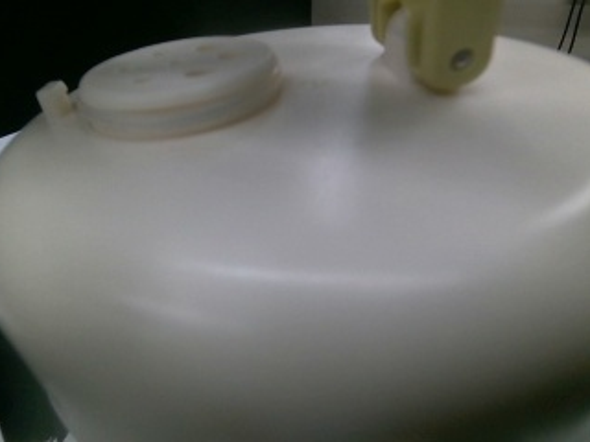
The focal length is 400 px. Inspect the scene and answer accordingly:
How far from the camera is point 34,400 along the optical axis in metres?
0.050

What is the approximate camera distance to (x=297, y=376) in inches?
1.51

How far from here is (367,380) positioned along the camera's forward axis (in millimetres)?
39

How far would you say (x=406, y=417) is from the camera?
0.039m

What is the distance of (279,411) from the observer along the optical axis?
39 mm

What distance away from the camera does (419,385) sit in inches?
1.54

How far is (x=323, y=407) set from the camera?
3.9 cm

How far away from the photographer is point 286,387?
0.126 ft
